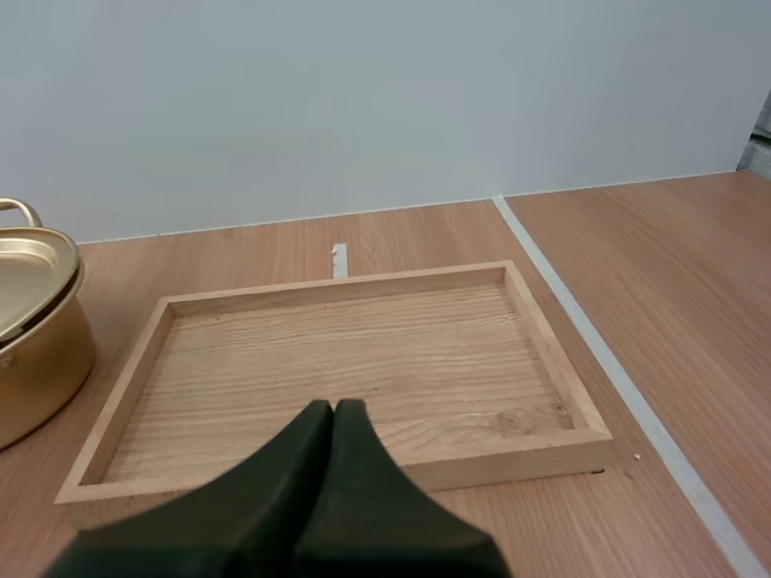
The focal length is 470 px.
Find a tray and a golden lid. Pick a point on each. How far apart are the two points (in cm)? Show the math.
Tray: at (451, 352), depth: about 29.4 cm
Golden lid: at (39, 258), depth: about 30.8 cm
Difference across the image: about 27.9 cm
Depth difference = 30.8 - 29.4 = 1.4 cm
Distance = sqrt(difference across the image^2 + depth difference^2) = sqrt(27.9^2 + 1.4^2) = 27.9 cm
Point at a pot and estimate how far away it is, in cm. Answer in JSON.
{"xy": [46, 342], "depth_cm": 25.9}
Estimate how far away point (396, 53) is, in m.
0.39
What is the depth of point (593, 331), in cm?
30.9
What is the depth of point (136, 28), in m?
0.36
